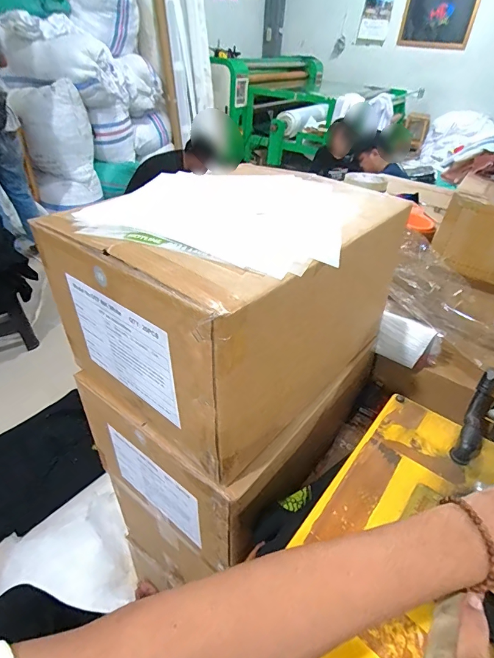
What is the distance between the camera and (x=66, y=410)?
1.432m

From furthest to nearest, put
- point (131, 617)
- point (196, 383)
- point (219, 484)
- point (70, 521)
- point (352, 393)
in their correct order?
point (70, 521) → point (352, 393) → point (219, 484) → point (196, 383) → point (131, 617)

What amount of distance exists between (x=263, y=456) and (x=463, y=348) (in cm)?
51.3

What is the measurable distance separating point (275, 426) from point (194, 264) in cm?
24.8

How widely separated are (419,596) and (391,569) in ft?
0.076

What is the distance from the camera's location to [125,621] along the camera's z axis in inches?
9.09

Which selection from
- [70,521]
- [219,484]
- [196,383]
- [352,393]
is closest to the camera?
[196,383]

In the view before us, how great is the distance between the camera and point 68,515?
1.184 meters

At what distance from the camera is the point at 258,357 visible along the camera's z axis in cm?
41.5

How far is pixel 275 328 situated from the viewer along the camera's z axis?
0.417 m

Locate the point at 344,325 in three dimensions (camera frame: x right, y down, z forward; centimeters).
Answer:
(14.6, -0.5, 57.4)

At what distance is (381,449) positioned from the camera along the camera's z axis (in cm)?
51.7

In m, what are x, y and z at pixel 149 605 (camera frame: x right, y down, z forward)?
(-0.060, 0.172, 0.239)

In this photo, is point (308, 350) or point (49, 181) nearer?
point (308, 350)

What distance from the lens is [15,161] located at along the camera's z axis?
2.228 metres

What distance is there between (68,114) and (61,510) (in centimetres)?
219.9

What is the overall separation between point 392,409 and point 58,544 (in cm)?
108.9

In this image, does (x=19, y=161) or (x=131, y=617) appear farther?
(x=19, y=161)

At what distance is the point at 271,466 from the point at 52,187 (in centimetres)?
262.4

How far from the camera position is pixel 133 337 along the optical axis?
453mm

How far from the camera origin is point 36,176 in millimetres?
2391

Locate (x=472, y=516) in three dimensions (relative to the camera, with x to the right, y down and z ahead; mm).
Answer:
(171, 143, 292)

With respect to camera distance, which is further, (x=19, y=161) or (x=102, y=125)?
(x=102, y=125)
